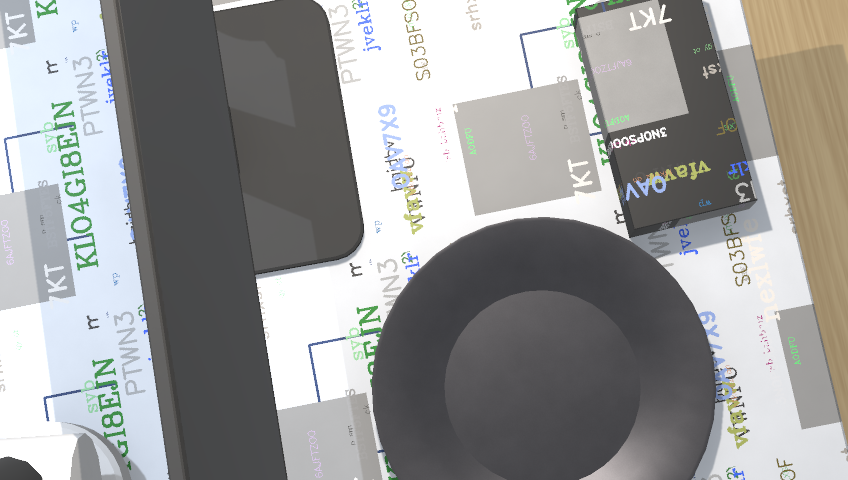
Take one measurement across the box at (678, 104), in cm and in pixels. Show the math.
Real span ≈ 10.0 cm
Edge pixels: (600, 125), (726, 92)
Apparent span = √((726 − 600)² + (125 − 92)²) = 130 px
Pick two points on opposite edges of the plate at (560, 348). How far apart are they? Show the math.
Real span ≈ 25.7 cm
Edge pixels: (376, 348), (709, 348)
Apparent span = 709 − 376 = 333 px
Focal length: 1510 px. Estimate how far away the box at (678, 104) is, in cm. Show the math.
Depth = focal length × real span ÷ apparent span = 1510 × 10.0 ÷ 130 = 116.2 cm
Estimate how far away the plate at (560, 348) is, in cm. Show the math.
Depth = focal length × real span ÷ apparent span = 1510 × 25.7 ÷ 333 = 116.5 cm
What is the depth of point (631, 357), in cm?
117.7
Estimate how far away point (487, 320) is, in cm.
118.7
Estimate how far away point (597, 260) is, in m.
1.18
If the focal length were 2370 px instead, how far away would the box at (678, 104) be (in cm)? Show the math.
Depth = focal length × real span ÷ apparent span = 2370 × 10.0 ÷ 130 = 182.3 cm
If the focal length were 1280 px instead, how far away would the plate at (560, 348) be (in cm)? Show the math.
Depth = focal length × real span ÷ apparent span = 1280 × 25.7 ÷ 333 = 98.8 cm
